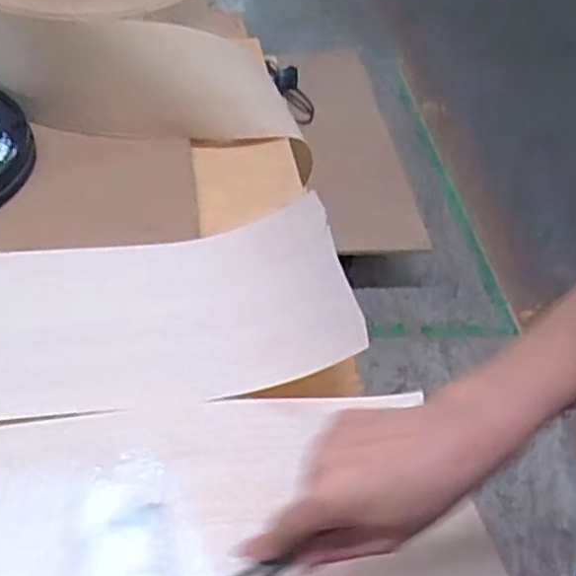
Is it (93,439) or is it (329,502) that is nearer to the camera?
(329,502)

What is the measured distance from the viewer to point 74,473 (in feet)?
1.708

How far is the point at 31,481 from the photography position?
0.512 meters

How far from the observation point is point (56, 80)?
84.3cm

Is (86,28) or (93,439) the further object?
(86,28)

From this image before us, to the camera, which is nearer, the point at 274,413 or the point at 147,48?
the point at 274,413

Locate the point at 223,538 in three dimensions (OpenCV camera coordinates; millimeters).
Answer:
(-50, 192, 503)

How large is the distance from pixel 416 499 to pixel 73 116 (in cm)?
71.6

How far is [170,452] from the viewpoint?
1.787 feet

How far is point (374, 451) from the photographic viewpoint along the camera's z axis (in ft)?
1.191

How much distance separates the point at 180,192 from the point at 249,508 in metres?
0.419

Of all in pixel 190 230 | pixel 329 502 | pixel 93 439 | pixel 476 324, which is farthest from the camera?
pixel 476 324

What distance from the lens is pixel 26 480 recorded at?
0.513 metres

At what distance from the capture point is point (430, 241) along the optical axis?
2.257 meters

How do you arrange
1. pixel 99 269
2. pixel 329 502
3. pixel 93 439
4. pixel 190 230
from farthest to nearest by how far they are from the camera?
pixel 190 230, pixel 99 269, pixel 93 439, pixel 329 502

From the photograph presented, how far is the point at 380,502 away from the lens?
353 millimetres

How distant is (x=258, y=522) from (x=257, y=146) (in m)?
0.531

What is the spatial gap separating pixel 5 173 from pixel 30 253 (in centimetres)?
12.6

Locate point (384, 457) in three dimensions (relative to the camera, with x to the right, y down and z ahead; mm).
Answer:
(51, 91, 359)

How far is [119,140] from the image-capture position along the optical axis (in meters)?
0.857

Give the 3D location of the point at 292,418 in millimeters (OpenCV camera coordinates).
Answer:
(3, 115, 586)

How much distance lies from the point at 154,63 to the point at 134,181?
16.1 cm

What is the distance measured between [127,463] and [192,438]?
0.189 feet
